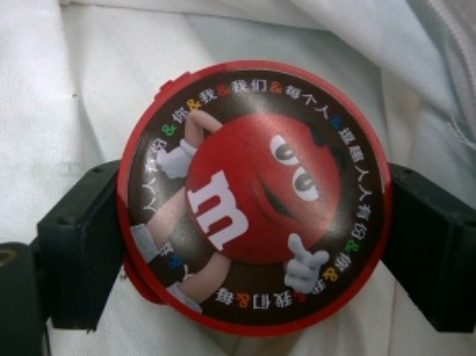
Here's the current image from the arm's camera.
Input: If the robot picked up the cloth at pixel (26, 53), which way would it have to carry it in the image to reach the round red candy tin at pixel (255, 201), down or up?
Options: down | up
Output: down
Input: To place the round red candy tin at pixel (255, 201) at the cloth at pixel (26, 53), which direction across the image would it travel, left or right?
Options: left | right
Output: left
Input: does moving the cloth at pixel (26, 53) to the round red candy tin at pixel (255, 201) mean bringing it closer to the camera or farther from the camera?
Options: farther | closer
Output: closer
Input: Compared with 3 in, is the round red candy tin at pixel (255, 201) narrower?
Options: Yes | No
Output: Yes
